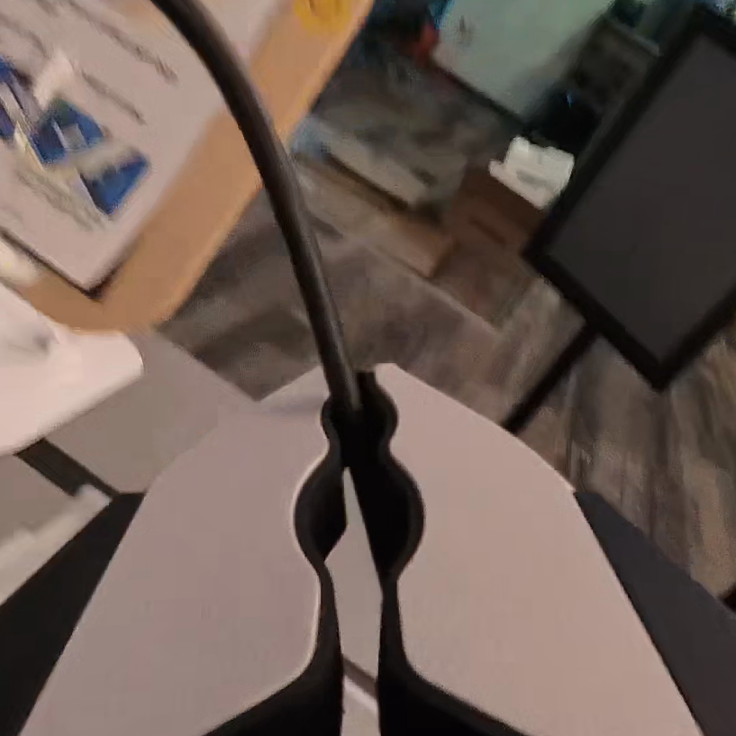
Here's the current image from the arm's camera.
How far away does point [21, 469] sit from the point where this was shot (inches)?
16.4 inches
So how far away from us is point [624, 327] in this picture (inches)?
31.6 inches
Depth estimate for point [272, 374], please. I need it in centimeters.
190.6 centimeters
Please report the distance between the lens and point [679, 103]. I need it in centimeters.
75.0 centimeters
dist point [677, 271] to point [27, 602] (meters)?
0.779 meters
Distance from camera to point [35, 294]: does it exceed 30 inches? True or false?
false
